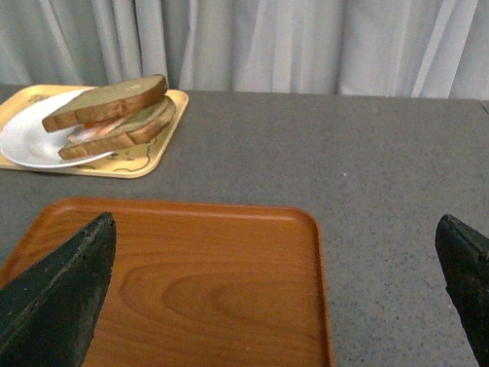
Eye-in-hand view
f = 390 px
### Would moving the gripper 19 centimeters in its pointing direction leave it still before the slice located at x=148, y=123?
yes

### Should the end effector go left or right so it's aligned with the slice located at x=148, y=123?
left

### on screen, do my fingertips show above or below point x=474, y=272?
above

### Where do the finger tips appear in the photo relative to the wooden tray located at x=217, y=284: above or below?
above

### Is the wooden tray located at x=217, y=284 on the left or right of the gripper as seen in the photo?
left

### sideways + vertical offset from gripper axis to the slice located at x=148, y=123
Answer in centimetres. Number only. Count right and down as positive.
-12.6, 15.1

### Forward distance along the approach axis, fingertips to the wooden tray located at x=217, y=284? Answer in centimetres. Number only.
16.7

